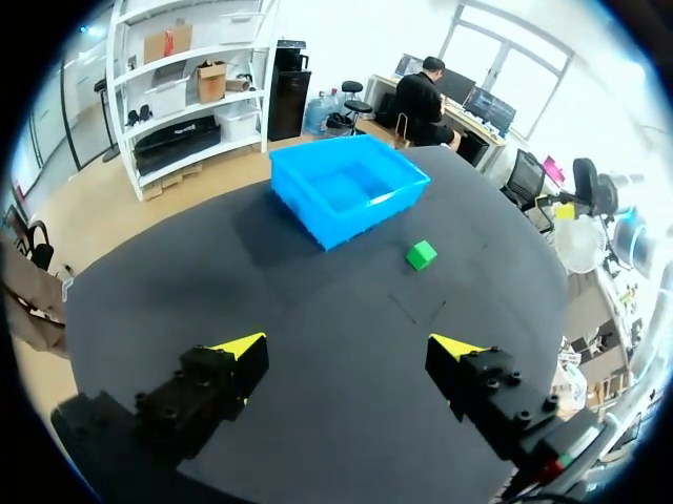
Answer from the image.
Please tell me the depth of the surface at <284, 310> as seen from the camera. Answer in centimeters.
24.1 cm
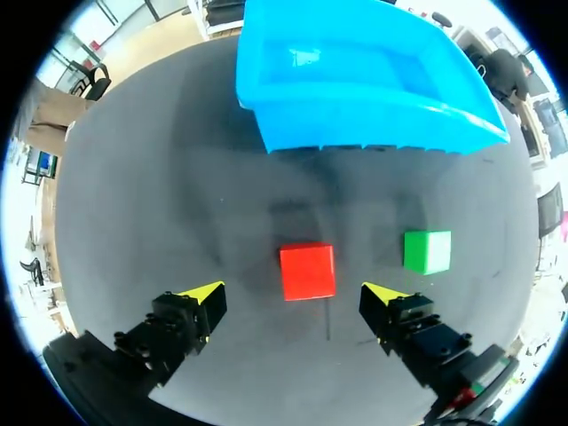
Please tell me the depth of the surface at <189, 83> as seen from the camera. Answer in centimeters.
13.3 cm
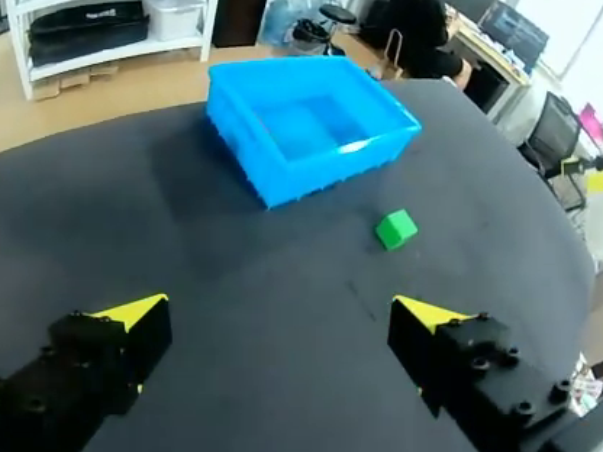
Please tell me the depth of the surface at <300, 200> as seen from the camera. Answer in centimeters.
32.7 cm
